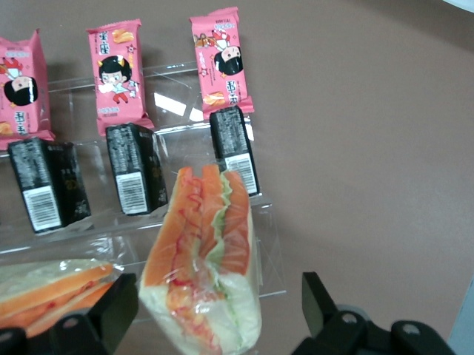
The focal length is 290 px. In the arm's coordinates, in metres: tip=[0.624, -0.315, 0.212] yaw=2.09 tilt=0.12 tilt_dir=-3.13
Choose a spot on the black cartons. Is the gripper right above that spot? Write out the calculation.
Black cartons: at (135, 178)
Spot straight below the gripper: (222, 275)
Error right in the picture ≈ -0.067 m
Error up in the picture ≈ 0.052 m
Picture right, in the arm's axes = (cos(yaw), sin(yaw)) = (cos(2.09), sin(2.09)) = (-0.496, 0.868)
Picture up, in the arm's axes = (-sin(yaw), cos(yaw)) = (-0.868, -0.496)
Move = error right × picture right + error up × picture up = -0.067 × (-0.496, 0.868) + 0.052 × (-0.868, -0.496) = (-0.012, -0.084) m
New position = tip + move = (0.624, -0.315) + (-0.012, -0.084) = (0.612, -0.399) m
Distance to move = √((-0.012)² + (-0.084)²) = 0.085 m
Lined up (within 0.02 m)? 0.085 ≥ 0.02, so no
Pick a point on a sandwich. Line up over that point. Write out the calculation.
Sandwich: at (208, 259)
Spot straight below the gripper: (222, 275)
Error right in the picture ≈ -0.005 m
Error up in the picture ≈ 0.018 m
Picture right, in the arm's axes = (cos(yaw), sin(yaw)) = (cos(2.09), sin(2.09)) = (-0.496, 0.868)
Picture up, in the arm's axes = (-sin(yaw), cos(yaw)) = (-0.868, -0.496)
Move = error right × picture right + error up × picture up = -0.005 × (-0.496, 0.868) + 0.018 × (-0.868, -0.496) = (-0.013, -0.013) m
New position = tip + move = (0.624, -0.315) + (-0.013, -0.013) = (0.611, -0.328) m
Distance to move = √((-0.013)² + (-0.013)²) = 0.018 m
Already lined up (within 0.02 m)? 0.018 < 0.02, so yes
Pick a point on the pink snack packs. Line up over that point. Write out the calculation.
Pink snack packs: at (117, 70)
Spot straight below the gripper: (222, 275)
Error right in the picture ≈ -0.107 m
Error up in the picture ≈ 0.164 m
Picture right, in the arm's axes = (cos(yaw), sin(yaw)) = (cos(2.09), sin(2.09)) = (-0.496, 0.868)
Picture up, in the arm's axes = (-sin(yaw), cos(yaw)) = (-0.868, -0.496)
Move = error right × picture right + error up × picture up = -0.107 × (-0.496, 0.868) + 0.164 × (-0.868, -0.496) = (-0.089, -0.174) m
New position = tip + move = (0.624, -0.315) + (-0.089, -0.174) = (0.535, -0.489) m
Distance to move = √((-0.089)² + (-0.174)²) = 0.195 m
Already lined up (within 0.02 m)? 0.195 ≥ 0.02, so no
